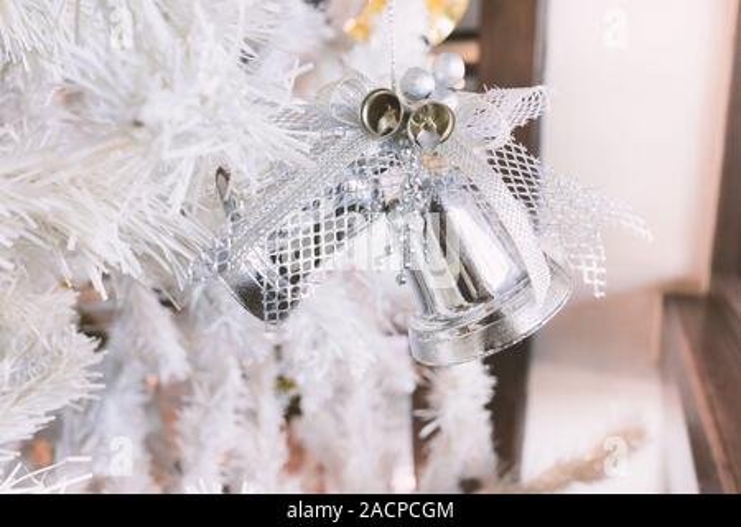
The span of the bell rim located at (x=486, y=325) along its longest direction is 5.2 centimetres.
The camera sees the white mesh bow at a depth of 30.1 centimetres.
